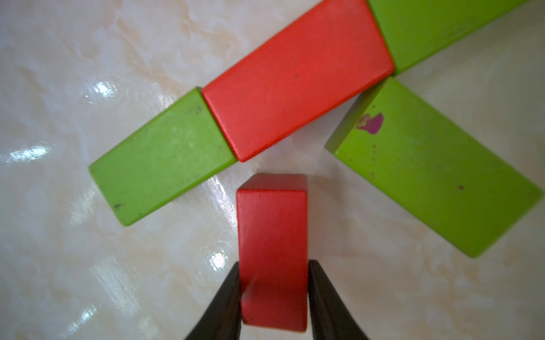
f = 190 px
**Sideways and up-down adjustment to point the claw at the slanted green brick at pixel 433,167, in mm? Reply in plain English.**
Needs 53 millimetres to the right and 58 millimetres up to point at the slanted green brick at pixel 433,167.

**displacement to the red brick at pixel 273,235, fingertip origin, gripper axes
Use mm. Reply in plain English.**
It needs 1 millimetre to the left, 30 millimetres up and 7 millimetres back.

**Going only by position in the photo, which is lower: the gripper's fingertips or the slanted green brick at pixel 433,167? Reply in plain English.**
In the photo, the gripper's fingertips appear lower than the slanted green brick at pixel 433,167.

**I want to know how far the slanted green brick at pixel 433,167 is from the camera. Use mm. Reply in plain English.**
The depth is 64 millimetres.

